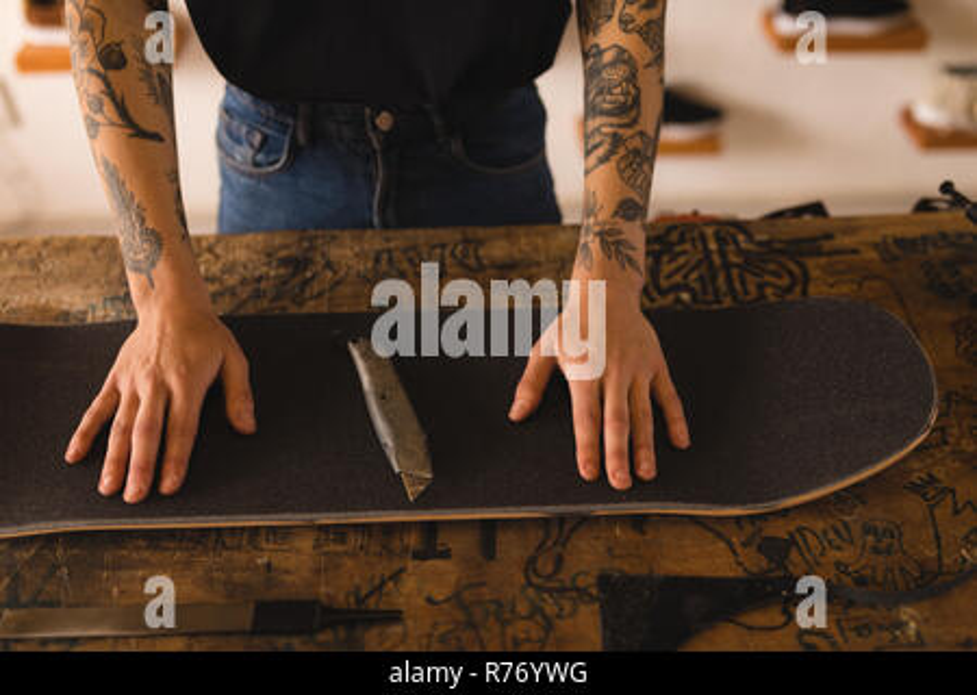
Q1. How far is the blue jeans from me, looking through this camera, in feet?
A1. I'd say 4.1 feet.

